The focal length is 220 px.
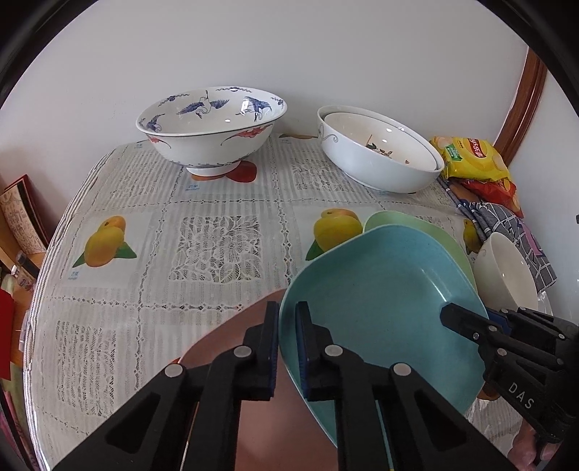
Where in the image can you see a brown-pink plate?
[224, 348]

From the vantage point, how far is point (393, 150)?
32.1cm

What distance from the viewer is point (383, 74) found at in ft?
0.899

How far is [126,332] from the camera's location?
0.134 m

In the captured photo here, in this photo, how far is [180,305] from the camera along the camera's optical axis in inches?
6.12

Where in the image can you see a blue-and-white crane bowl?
[212, 127]

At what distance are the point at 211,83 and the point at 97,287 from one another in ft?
1.052

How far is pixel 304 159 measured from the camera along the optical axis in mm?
301

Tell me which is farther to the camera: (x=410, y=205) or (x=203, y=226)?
(x=410, y=205)

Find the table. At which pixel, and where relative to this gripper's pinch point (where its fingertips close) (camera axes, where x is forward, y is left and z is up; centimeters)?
(214, 250), offset (5.9, 6.3, 3.6)

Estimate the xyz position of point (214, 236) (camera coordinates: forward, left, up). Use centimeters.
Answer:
(19.8, 6.6, 1.4)

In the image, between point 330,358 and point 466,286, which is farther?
point 466,286

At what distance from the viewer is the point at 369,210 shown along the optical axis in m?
0.244

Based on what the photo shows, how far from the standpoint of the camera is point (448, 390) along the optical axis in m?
0.105

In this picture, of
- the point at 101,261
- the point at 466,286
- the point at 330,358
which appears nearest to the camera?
the point at 330,358

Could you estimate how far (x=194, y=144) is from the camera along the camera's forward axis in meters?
0.173

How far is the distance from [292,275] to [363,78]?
35.9 centimetres

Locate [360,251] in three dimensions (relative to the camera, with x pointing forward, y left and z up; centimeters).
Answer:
(14.2, -4.9, 0.0)

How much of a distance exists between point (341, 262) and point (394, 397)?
0.092 metres

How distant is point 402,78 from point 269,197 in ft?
1.161
